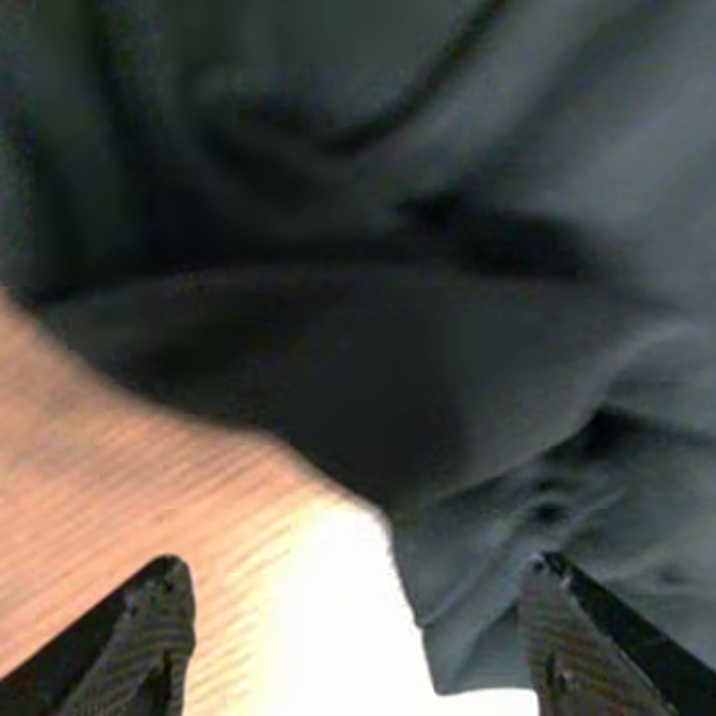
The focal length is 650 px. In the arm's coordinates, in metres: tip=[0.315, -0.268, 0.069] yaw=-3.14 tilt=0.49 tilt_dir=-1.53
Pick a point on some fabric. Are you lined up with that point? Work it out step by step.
Fabric: at (545, 251)
Spot straight below the gripper: (359, 509)
Offset right in the image ≈ 0.045 m
Offset up in the image ≈ 0.063 m
Image right, in the arm's axes = (cos(yaw), sin(yaw)) = (cos(-3.14), sin(-3.14)) = (-1.000, -0.002)
Image up, in the arm's axes = (-sin(yaw), cos(yaw)) = (0.002, -1.000)
Move = offset right · image right + offset up · image up = 0.045 · (-1.000, -0.002) + 0.063 · (0.002, -1.000) = (-0.045, -0.063) m
New position = tip + move = (0.315, -0.268) + (-0.045, -0.063) = (0.270, -0.331) m
Length of the move = √((-0.045)² + (-0.063)²) = 0.077 m
Lined up (within 0.02 m)? 0.077 ≥ 0.02, so no
